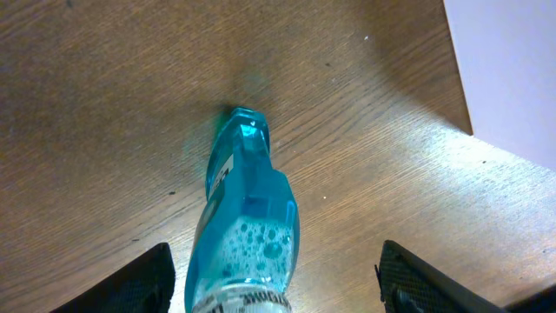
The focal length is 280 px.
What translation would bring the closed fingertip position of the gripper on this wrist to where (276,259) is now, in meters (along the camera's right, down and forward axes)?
(0.000, 0.001, 0.000)

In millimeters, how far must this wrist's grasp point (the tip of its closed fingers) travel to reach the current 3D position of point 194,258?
30

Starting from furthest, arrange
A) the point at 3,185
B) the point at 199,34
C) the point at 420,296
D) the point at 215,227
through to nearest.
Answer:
the point at 3,185, the point at 199,34, the point at 215,227, the point at 420,296

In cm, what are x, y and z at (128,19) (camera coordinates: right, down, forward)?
(-9.8, -8.9, 18.1)

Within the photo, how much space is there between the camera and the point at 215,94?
20.5cm

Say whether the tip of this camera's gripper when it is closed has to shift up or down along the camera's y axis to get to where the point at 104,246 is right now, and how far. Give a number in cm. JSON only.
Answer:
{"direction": "down", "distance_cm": 4.4}

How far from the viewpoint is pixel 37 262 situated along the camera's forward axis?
23.9 centimetres

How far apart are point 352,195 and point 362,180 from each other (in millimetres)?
16

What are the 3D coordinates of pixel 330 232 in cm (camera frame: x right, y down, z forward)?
(4.8, 7.2, 26.6)

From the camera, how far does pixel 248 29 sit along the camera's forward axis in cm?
19.2

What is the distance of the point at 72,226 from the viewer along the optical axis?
23.1 cm

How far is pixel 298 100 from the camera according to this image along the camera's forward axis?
0.703 feet

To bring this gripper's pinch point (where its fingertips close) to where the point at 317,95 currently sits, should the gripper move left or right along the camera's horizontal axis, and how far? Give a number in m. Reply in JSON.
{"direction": "right", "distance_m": 0.030}

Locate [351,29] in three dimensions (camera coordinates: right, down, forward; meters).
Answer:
(0.051, -0.091, 0.200)

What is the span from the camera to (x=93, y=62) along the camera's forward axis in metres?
0.19

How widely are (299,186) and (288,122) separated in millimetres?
58

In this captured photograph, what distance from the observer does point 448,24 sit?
0.21m

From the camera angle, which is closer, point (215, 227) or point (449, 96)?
point (215, 227)

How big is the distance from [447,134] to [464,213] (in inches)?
3.63

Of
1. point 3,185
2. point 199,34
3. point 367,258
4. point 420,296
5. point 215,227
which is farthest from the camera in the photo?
point 367,258

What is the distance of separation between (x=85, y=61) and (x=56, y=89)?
0.095 ft

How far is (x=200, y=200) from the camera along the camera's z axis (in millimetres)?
236

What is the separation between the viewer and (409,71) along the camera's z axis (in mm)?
216

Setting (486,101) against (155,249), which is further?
(486,101)

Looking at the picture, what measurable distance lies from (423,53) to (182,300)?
306 millimetres

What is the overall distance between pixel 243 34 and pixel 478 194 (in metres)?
0.26
